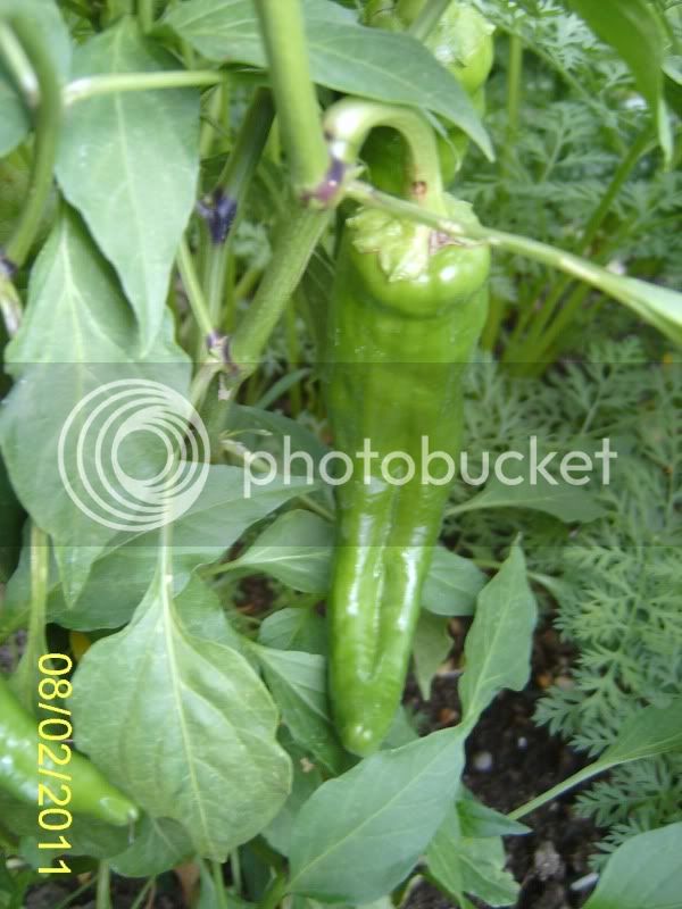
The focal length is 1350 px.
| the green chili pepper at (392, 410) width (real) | 0.038 meters. |
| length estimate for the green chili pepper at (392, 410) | 0.174 meters. |
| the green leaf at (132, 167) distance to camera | 0.319 meters. |
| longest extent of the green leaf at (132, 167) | 0.078 meters. |
